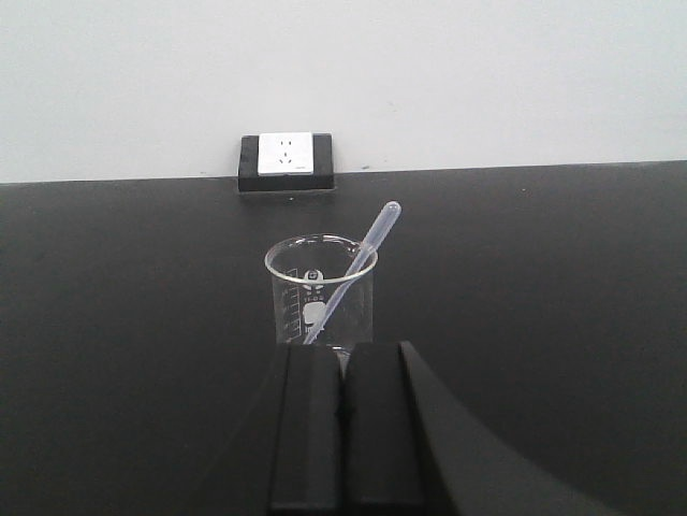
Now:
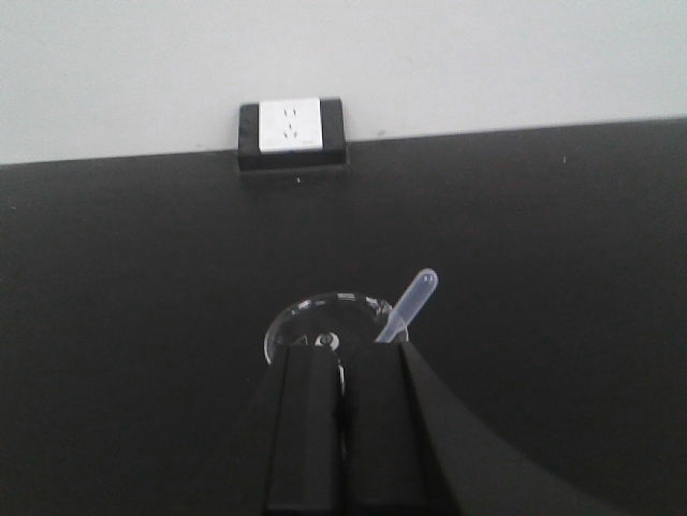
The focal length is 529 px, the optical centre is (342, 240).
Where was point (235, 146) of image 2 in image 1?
[236, 173]
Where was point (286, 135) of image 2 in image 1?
[281, 162]
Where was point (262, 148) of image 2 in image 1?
[260, 172]
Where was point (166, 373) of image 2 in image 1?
[174, 323]
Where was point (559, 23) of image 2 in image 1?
[518, 77]
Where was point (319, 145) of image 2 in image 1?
[310, 171]
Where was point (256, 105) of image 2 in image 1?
[256, 137]
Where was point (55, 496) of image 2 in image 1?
[78, 398]
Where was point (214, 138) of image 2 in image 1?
[216, 166]
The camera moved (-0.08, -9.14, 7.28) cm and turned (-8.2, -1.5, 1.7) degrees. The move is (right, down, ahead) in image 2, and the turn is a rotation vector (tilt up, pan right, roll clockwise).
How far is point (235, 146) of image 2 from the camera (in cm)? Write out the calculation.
In image 1: (236, 173)
Lens distortion: small
Without the rotation = (236, 173) rotated by (8.2, 1.5, -1.7) degrees = (244, 98)
Parallax in y = 98 − 146 = -48 px
Pixels from centre = 98 − 240 = -142 px
Depth = (focal length × move down − pixels from centre × move ahead) ÷ parallax = (529 × (-9.14) − (-142) × 7.28) ÷ (-48) = (-4835.06 − (-1033.76)) ÷ (-48) = -3801.3 ÷ (-48) = 79.2 cm
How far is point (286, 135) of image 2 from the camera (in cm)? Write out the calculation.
In image 1: (281, 162)
Lens distortion: small
Without the rotation = (281, 162) rotated by (8.2, 1.5, -1.7) degrees = (290, 84)
Parallax in y = 84 − 135 = -51 px
Pixels from centre = 84 − 240 = -156 px
Depth = (focal length × move down − pixels from centre × move ahead) ÷ parallax = (529 × (-9.14) − (-156) × 7.28) ÷ (-51) = (-4835.06 − (-1135.68)) ÷ (-51) = -3699.38 ÷ (-51) = 72.5 cm
